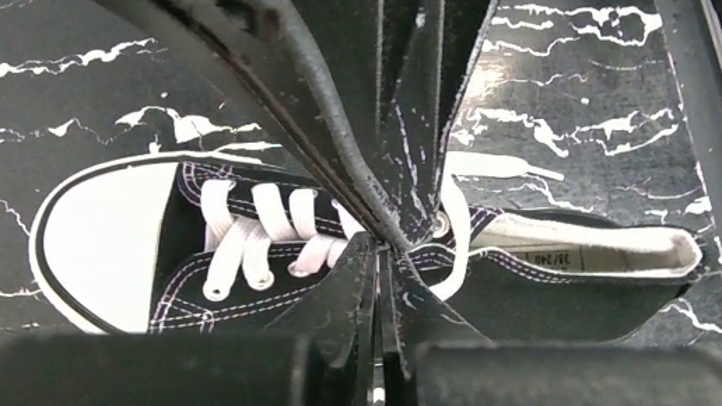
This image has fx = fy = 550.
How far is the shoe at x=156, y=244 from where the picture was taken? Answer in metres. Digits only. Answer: 0.204
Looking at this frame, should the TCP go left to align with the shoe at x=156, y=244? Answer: Yes.
